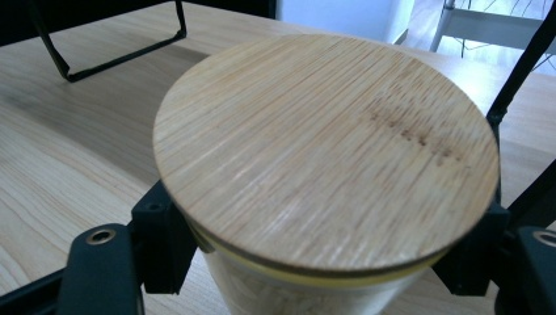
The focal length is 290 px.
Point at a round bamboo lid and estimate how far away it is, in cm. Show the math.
Location: (327, 152)
Edges: (155, 155), (496, 155)
Size in the image = 496 − 155 = 341 px
Physical size ≈ 5.4 cm
Depth = focal length × physical size / size in the image = 290 × 5.4 / 341 = 4.6 cm
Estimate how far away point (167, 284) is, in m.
0.07
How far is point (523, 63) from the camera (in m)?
0.27
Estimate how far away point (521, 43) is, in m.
1.46
